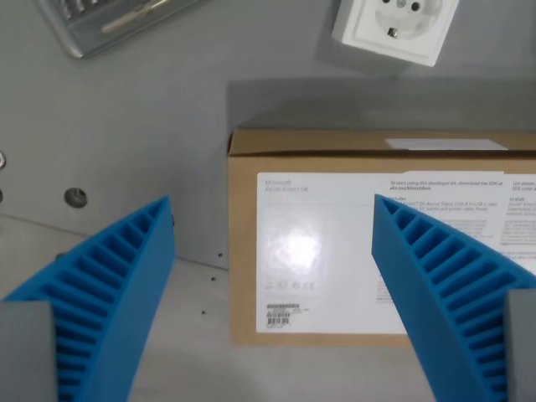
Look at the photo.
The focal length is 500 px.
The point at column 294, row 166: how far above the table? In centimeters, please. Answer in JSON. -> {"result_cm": 6.1}
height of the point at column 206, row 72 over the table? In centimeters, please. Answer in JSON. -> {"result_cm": 0.0}
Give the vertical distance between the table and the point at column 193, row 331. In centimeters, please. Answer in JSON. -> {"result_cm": 0.0}
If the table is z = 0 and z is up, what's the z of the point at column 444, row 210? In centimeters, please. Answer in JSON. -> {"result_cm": 6.2}
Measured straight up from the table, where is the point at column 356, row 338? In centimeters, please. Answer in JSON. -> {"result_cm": 6.5}
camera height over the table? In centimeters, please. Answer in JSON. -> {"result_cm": 37.0}
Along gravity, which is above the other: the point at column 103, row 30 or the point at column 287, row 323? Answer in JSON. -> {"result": "point at column 287, row 323"}
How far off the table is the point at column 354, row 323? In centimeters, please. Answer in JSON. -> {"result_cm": 6.4}
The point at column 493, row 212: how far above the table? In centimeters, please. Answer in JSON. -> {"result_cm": 6.2}
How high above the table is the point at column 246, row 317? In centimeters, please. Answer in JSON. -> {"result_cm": 6.3}
